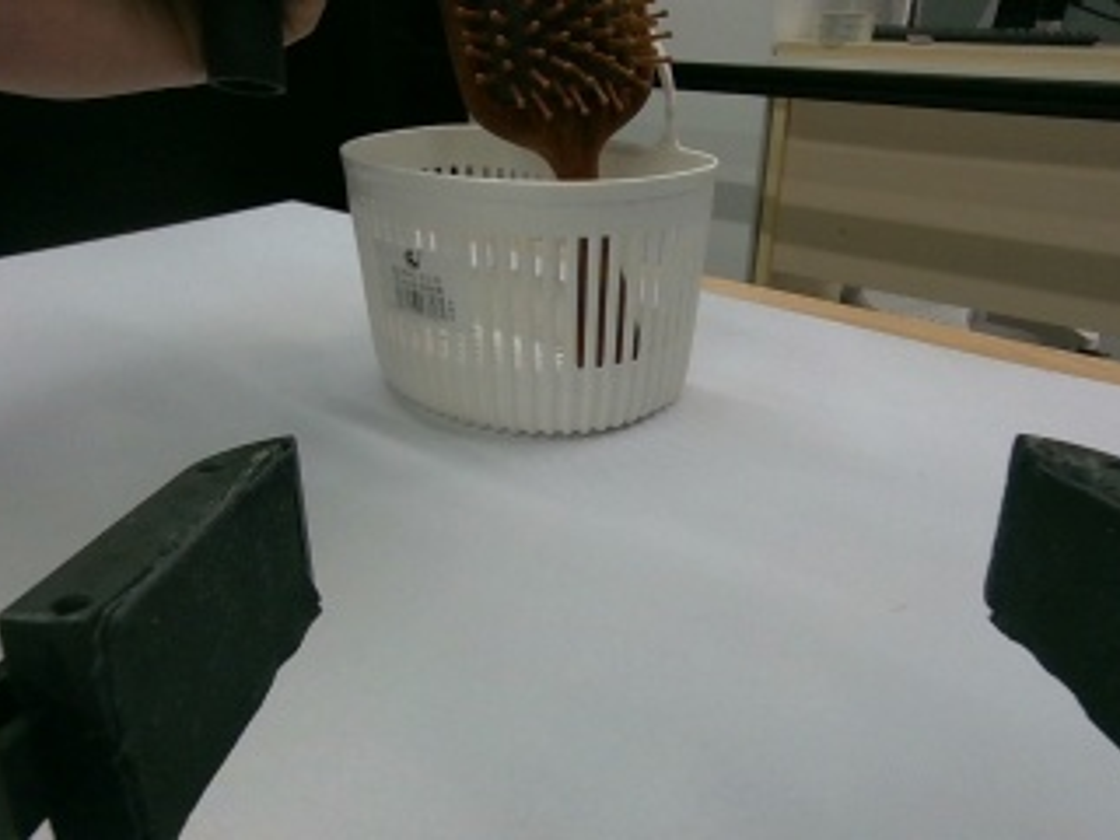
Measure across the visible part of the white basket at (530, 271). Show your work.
Physical span ~ 13.7 cm
Edges: (362, 272), (697, 290)
Span in pixels = sqrt((697 - 362)**2 + (290 - 272)**2) = 335 px
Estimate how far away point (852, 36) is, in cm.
130.3
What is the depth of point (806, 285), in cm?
154.8
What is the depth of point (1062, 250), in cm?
123.5
